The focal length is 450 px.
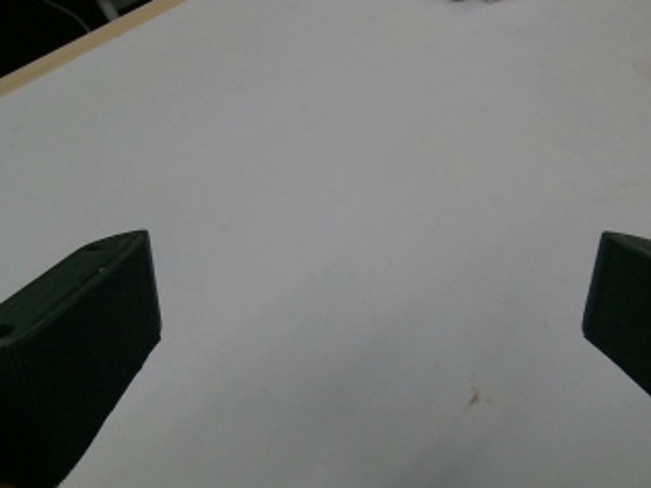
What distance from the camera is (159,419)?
0.173 m

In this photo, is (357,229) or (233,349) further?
(357,229)

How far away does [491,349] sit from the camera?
0.162 m

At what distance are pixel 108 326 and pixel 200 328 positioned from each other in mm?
121

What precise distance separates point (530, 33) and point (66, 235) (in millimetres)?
296

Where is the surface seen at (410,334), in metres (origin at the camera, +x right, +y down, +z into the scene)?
(0.033, 0.035, 0.172)

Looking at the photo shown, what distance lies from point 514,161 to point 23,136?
32.4cm

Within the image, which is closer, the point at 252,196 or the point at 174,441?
the point at 174,441

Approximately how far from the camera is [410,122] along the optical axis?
0.244 metres

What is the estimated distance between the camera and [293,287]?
7.74 inches

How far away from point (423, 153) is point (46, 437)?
202 mm

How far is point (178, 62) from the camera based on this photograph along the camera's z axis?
33.6 cm

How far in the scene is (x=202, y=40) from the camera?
350 mm

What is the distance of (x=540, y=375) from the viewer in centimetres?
15.3

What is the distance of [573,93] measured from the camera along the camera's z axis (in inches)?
9.13

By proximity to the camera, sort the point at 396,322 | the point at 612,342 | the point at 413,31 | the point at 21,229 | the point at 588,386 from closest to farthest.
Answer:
the point at 612,342 → the point at 588,386 → the point at 396,322 → the point at 21,229 → the point at 413,31

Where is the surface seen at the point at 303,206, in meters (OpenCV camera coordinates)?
(-0.011, -0.018, 0.223)

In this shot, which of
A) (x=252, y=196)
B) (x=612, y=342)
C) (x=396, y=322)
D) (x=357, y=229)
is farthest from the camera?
(x=252, y=196)

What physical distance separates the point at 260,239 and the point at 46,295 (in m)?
0.149

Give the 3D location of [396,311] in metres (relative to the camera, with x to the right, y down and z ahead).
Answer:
(0.029, 0.027, 0.179)

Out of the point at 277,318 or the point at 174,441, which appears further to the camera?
the point at 277,318

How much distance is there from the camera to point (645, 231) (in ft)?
0.579

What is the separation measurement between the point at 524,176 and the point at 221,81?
0.209 meters
